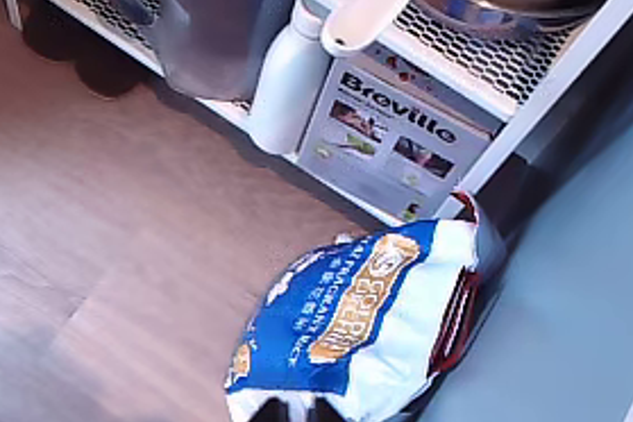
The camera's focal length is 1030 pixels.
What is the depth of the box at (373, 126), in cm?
104.3
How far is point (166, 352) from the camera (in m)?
1.235
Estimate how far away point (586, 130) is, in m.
1.072
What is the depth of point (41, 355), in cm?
121.5
